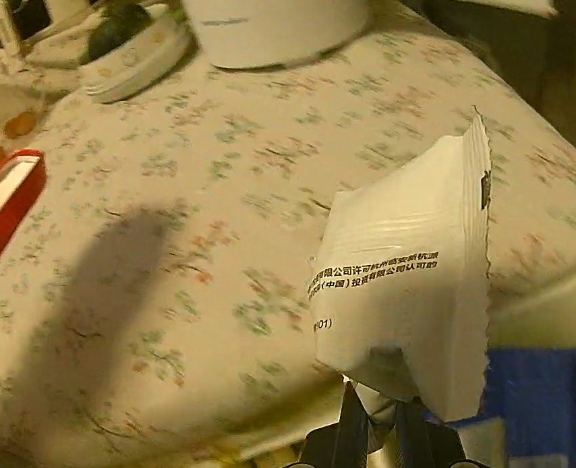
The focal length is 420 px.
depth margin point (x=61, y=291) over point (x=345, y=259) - 0.205 m.
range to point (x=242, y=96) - 0.425 m.
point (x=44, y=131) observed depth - 0.572 m.
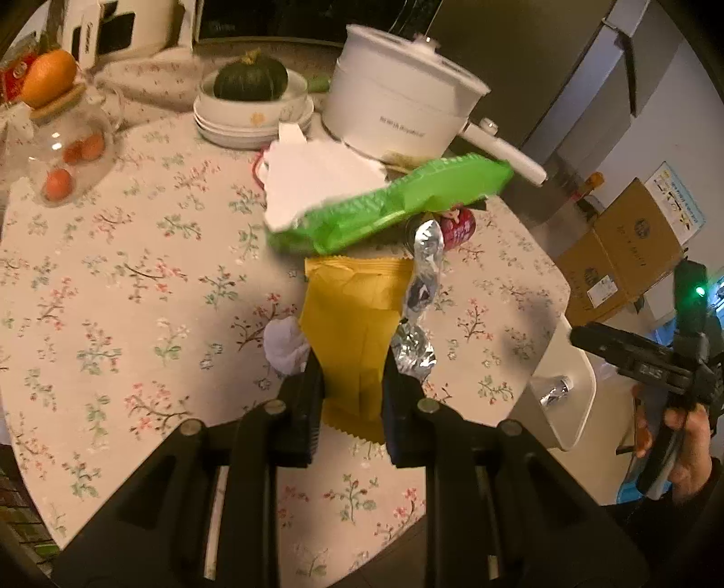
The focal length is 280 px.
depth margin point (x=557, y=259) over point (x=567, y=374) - 0.470 m.
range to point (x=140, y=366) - 0.155 m.
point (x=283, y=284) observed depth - 0.231 m.
